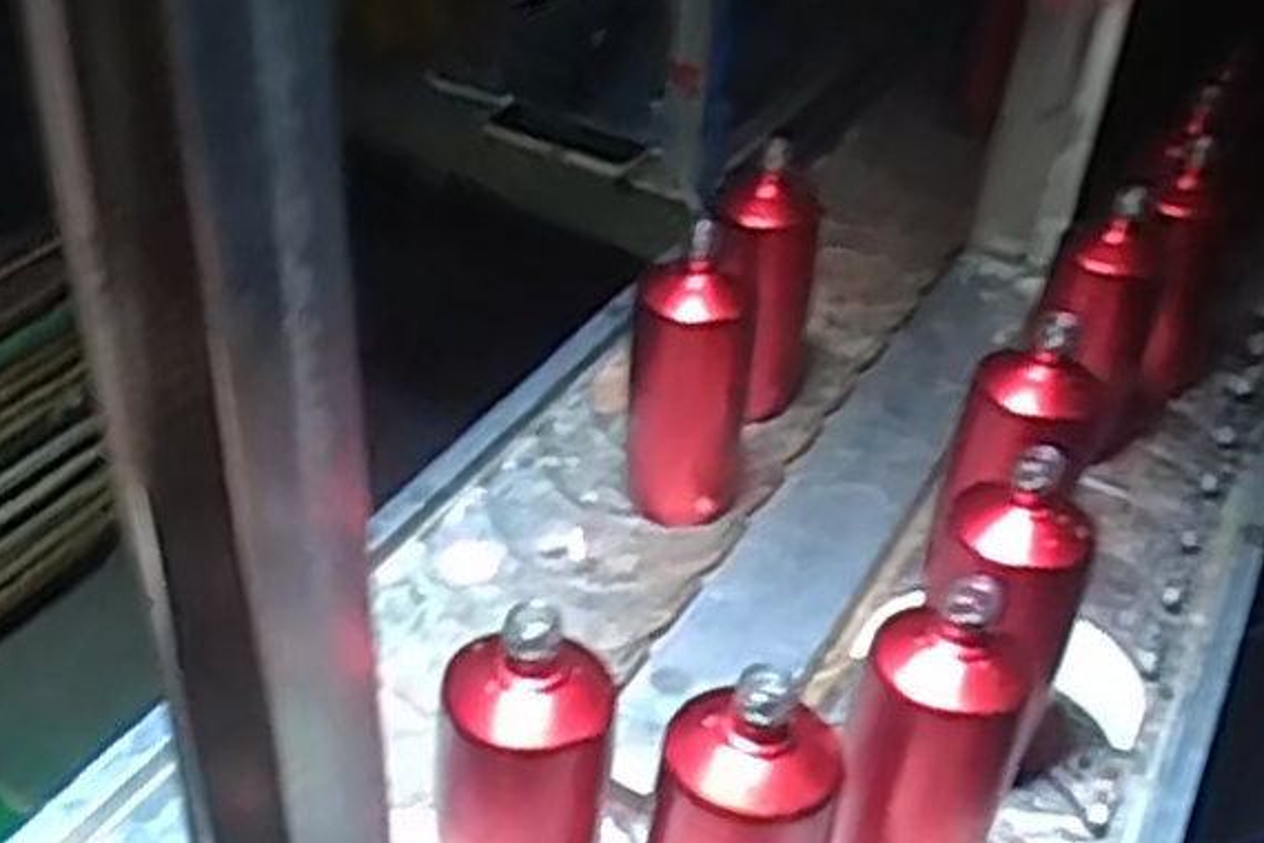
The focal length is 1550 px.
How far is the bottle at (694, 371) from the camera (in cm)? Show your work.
Endpoints: (705, 216), (688, 528)
Physical size ≈ 21.5 cm
Size in the image = √((705 − 688)² + (528 − 216)²) = 312 px
Depth = focal length × physical size ÷ size in the image = 1550 × 21.5 ÷ 312 = 106.8 cm
